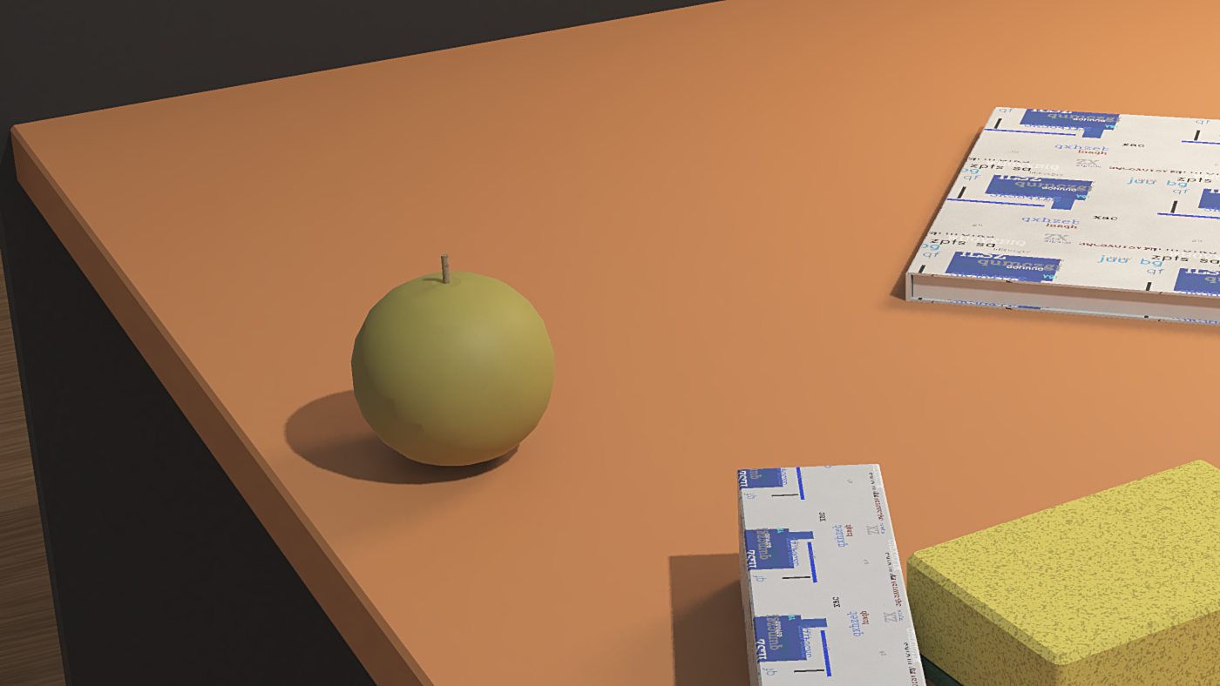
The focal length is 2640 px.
[request] What's the depth of the point at (338, 148) in this frame?
A) 57.7 cm
B) 178.3 cm
C) 122.4 cm
D) 84.1 cm
[reply] C
[request] What's the depth of the point at (377, 319) in this frame?
A) 403.6 cm
B) 855.5 cm
C) 89.8 cm
D) 190.4 cm
[reply] C
[request] What's the depth of the point at (866, 448) in this frame?
A) 91.7 cm
B) 22.7 cm
C) 45.6 cm
D) 11.3 cm
[reply] A
[request] What's the depth of the point at (376, 245) in this frame?
A) 13.3 cm
B) 27.0 cm
C) 54.7 cm
D) 111.1 cm
[reply] D
[request] What's the depth of the point at (241, 13) in this frame?
A) 61.6 cm
B) 275.3 cm
C) 130.2 cm
D) 582.0 cm
[reply] C
